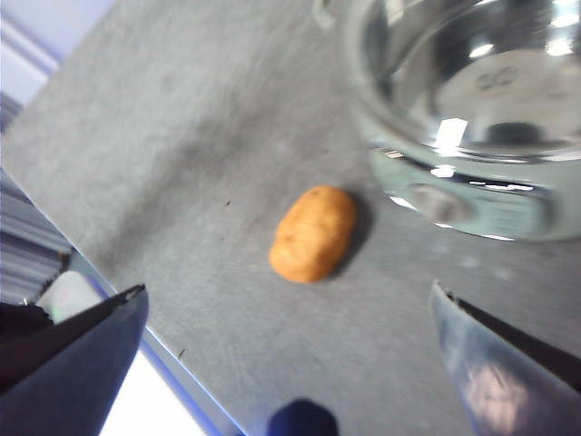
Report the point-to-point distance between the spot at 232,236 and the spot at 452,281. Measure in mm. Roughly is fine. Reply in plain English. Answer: About 219 mm, straight-line.
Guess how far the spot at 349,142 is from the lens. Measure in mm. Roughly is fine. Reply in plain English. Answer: Estimated at 420 mm.
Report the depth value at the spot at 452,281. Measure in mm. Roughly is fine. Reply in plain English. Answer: Around 330 mm.
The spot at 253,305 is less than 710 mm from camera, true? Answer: Yes
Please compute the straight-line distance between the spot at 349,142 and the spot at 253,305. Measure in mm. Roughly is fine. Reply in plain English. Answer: approx 190 mm
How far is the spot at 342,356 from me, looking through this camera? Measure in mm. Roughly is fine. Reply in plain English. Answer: 340 mm, roughly.
